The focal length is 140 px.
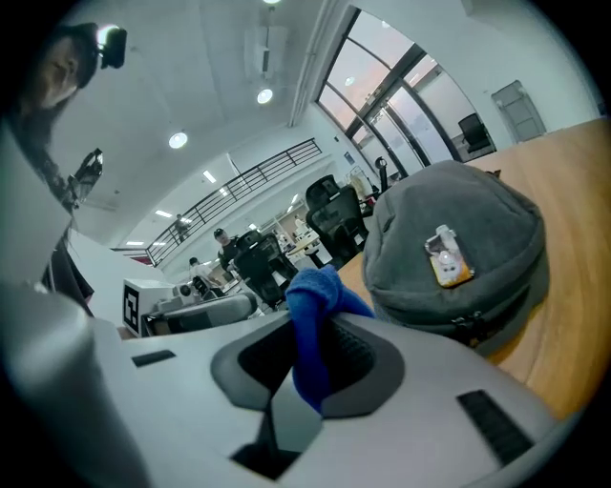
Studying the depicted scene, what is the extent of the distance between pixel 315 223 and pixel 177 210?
220.67 inches

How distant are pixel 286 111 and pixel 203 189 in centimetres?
422.6

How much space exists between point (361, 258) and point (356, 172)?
5133mm

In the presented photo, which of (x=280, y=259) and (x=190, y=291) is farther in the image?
(x=280, y=259)

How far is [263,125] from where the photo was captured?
4.400m

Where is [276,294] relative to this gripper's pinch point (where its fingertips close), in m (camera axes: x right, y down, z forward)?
(-0.319, 0.540, 1.364)

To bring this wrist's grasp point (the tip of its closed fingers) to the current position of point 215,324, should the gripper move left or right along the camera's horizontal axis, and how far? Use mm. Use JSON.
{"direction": "left", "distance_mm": 86}

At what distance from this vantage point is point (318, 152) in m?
5.264

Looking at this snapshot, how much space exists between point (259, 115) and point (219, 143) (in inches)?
67.14

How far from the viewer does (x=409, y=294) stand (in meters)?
0.146

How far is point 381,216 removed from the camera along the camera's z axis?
0.281 metres

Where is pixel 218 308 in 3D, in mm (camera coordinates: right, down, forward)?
(-89, 69, 124)

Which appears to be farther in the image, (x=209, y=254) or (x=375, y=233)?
(x=209, y=254)

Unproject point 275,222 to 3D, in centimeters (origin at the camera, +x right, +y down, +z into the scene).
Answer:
(-111.5, -61.7, 502.6)

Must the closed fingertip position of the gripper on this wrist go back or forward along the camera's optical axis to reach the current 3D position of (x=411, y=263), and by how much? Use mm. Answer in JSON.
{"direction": "forward", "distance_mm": 67}

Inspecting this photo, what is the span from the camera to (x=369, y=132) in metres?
3.622

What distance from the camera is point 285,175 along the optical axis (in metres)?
4.835

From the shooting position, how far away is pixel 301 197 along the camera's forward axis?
17.259ft

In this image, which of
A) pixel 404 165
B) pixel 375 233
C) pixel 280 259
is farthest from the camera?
pixel 404 165

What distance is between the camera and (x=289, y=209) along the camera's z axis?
5.204 metres

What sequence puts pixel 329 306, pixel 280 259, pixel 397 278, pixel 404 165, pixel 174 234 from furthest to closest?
pixel 174 234 → pixel 404 165 → pixel 280 259 → pixel 397 278 → pixel 329 306

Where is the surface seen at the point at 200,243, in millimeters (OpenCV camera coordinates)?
(-3595, 124, 4206)

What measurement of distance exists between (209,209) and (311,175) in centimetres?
391.7

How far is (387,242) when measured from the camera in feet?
0.704

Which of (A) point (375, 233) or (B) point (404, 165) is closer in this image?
(A) point (375, 233)

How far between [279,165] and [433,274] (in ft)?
18.303

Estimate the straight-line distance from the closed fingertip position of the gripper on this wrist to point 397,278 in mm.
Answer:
146
